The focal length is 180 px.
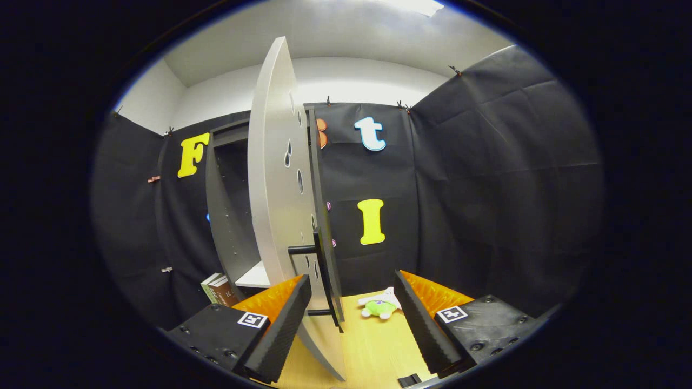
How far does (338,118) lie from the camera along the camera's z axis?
1.044 meters

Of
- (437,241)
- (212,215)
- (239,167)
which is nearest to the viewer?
(212,215)

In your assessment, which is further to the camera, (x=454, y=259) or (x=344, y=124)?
(x=344, y=124)

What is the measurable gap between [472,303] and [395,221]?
1.060 metres

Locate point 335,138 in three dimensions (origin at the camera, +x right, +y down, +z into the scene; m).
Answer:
(-0.088, -0.454, 1.037)

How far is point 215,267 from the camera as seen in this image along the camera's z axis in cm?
75.0

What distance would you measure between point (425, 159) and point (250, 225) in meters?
1.104

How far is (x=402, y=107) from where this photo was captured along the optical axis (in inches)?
44.70

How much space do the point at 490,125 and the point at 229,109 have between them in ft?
5.007

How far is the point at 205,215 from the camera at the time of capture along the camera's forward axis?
758 millimetres

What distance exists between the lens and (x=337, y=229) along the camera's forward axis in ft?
3.373

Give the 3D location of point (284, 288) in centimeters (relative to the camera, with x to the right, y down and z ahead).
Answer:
(-5.1, 7.7, 11.5)

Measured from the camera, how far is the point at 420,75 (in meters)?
1.223

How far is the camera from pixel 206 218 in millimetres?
760

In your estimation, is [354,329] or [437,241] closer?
[354,329]

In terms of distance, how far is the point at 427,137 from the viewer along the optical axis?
1.001 meters

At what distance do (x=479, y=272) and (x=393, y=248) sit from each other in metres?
0.582
